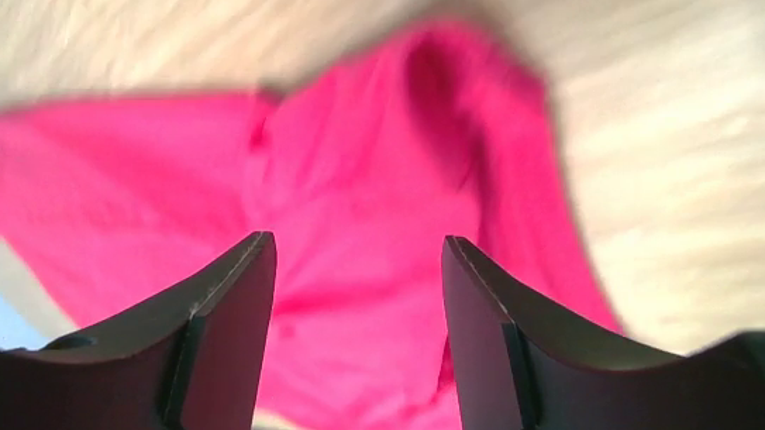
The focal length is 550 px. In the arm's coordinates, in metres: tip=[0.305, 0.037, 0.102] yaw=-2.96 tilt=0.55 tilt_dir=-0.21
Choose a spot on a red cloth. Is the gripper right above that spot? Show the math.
Red cloth: at (421, 143)
Where the gripper would land: (471, 101)
Error right in the picture ≈ -0.016 m
Error up in the picture ≈ -0.020 m
Picture right, in the arm's axes = (cos(yaw), sin(yaw)) = (cos(-2.96), sin(-2.96)) = (-0.984, -0.181)
Picture up, in the arm's axes = (-sin(yaw), cos(yaw)) = (0.181, -0.984)
Move = error right * picture right + error up * picture up = -0.016 * (-0.984, -0.181) + (-0.020) * (0.181, -0.984) = (0.012, 0.023) m
New position = tip + move = (0.305, 0.037) + (0.012, 0.023) = (0.317, 0.060) m
Length of the move = sqrt(0.012^2 + 0.023^2) = 0.026 m
Lined up (within 0.02 m)? 0.026 >= 0.02, so no
